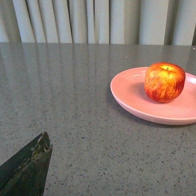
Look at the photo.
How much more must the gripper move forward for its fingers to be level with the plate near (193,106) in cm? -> That'd be 20.4 centimetres.
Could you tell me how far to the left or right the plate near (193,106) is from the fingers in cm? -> Maybe 14.4 centimetres right.
